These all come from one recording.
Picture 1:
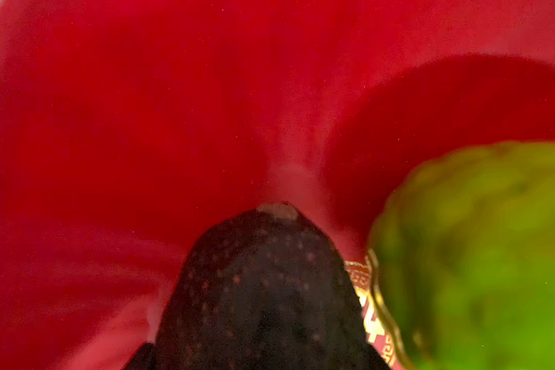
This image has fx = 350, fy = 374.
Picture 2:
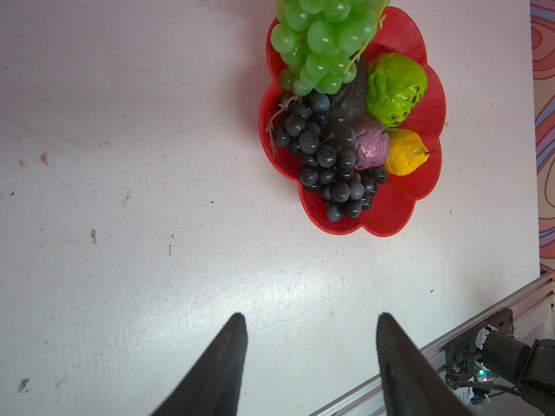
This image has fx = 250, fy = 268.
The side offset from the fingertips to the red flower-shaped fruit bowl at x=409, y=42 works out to 0.125 m to the right.
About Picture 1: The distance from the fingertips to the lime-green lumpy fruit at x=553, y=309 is 0.069 m.
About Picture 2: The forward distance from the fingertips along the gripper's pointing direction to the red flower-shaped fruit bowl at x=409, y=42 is 0.289 m.
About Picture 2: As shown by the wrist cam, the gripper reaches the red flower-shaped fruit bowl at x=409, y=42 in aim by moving up.
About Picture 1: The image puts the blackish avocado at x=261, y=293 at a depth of 0.068 m.
